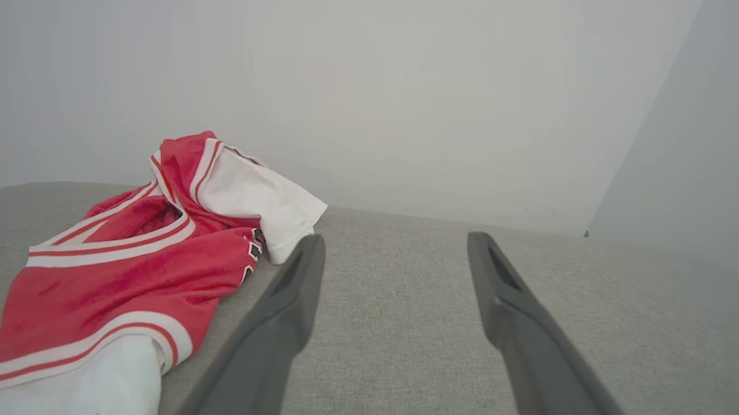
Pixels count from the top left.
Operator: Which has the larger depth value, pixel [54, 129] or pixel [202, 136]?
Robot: pixel [54, 129]
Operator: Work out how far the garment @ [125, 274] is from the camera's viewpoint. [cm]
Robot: 25 centimeters
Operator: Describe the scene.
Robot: A crumpled red and white garment with striped trim lies on the left side of a plain grey surface. Two dark gripper fingers reach in from the bottom, and pale, bare walls fill the background.
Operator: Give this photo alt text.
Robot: A rumpled red and white piece of clothing lies on a grey surface beside an open two-fingered gripper.
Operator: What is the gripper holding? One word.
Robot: Nothing
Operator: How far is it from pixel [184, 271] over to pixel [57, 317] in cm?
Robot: 7 centimeters
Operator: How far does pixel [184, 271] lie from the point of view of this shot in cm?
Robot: 26 centimeters
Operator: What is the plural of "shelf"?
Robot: The plural of "shelf" is "shelves".
